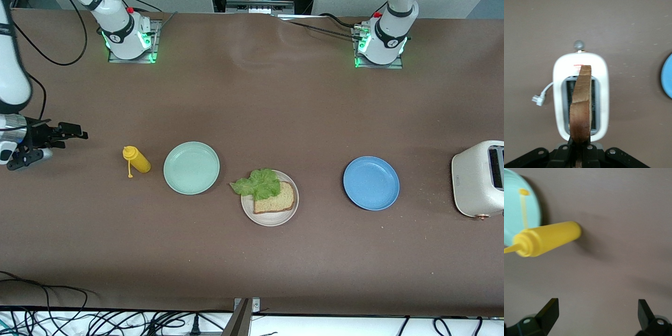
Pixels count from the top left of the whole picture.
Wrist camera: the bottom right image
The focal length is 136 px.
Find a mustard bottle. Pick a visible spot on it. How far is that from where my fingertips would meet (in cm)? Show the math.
Where the fingertips would meet: pixel (599, 302), depth ≈ 16.4 cm
Mustard bottle: pixel (545, 242), depth ≈ 22.4 cm
Forward = object depth − fingertip depth = 22.4 − 16.4 = 6.0 cm
Right of the fingertips ≈ -9.4 cm
Down from the fingertips ≈ -7.6 cm
Straight-line distance = √(forward² + right² + down²) = √(6.0² + (-9.4)² + (-7.6)²) = 13.5 cm
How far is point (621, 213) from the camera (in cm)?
29.5
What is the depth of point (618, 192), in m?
0.284
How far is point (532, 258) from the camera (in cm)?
41.3
